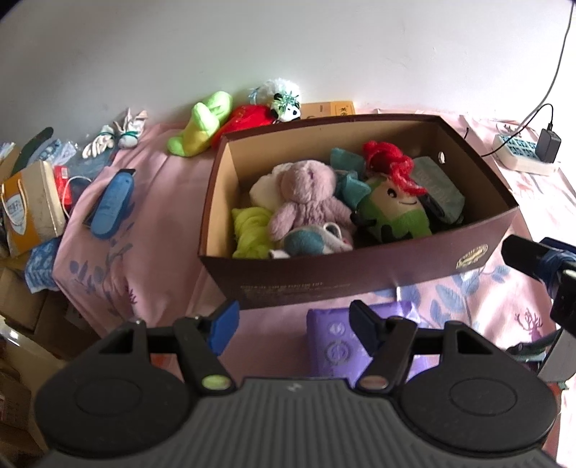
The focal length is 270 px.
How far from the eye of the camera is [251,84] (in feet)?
1.814

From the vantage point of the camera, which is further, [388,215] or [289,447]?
[388,215]

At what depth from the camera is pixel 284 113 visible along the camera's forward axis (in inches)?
20.13

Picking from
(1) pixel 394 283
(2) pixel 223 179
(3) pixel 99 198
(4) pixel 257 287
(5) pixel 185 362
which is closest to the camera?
(5) pixel 185 362

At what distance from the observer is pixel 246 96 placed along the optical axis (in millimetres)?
578

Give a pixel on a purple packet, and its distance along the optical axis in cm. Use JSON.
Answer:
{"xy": [335, 342], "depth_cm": 19.9}

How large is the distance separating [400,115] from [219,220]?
11.21 inches

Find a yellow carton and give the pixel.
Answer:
(29, 205)

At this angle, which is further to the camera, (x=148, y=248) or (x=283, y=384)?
(x=148, y=248)

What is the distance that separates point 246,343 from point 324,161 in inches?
10.70

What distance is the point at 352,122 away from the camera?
0.340 metres

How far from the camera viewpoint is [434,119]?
334mm

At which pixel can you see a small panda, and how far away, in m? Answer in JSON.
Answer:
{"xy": [286, 104], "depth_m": 0.515}

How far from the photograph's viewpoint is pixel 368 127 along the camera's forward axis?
0.348 metres

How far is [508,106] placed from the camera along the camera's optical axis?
1.596 ft

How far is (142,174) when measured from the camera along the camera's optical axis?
50.2 centimetres

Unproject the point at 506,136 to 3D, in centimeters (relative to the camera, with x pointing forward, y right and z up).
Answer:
(42.1, 45.7, 22.6)

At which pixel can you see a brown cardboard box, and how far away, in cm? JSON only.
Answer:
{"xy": [360, 274], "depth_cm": 23.5}

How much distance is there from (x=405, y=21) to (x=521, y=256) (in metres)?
0.570

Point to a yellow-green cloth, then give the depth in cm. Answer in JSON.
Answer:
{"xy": [252, 230], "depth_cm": 29.6}

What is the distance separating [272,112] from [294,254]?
39.3cm

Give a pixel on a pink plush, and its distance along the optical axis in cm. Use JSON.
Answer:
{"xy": [310, 194], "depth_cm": 28.2}

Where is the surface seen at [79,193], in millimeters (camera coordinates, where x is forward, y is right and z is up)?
(494, -540, 113)
